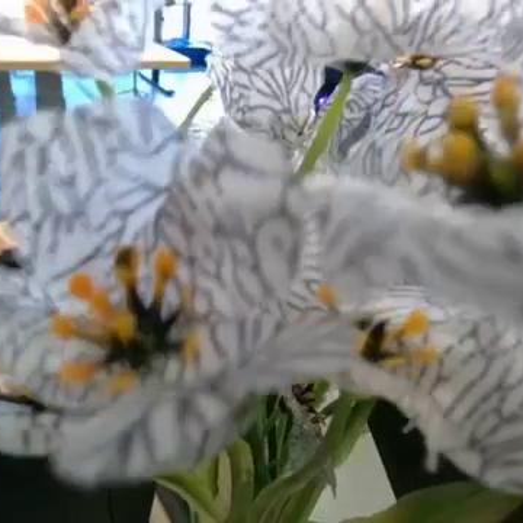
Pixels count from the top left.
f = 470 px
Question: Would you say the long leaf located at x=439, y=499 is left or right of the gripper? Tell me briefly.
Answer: Right, that's it.

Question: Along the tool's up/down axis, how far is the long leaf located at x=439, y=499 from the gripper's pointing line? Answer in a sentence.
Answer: Move 5 millimeters down.

